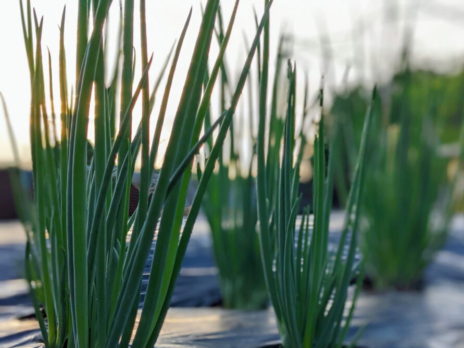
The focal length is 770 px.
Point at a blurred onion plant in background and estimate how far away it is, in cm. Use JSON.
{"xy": [236, 212], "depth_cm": 85.4}
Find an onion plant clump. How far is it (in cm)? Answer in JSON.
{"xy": [306, 249], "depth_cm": 59.6}
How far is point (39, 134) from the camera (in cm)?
52.1
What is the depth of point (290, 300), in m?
0.592
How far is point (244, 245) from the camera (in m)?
0.870
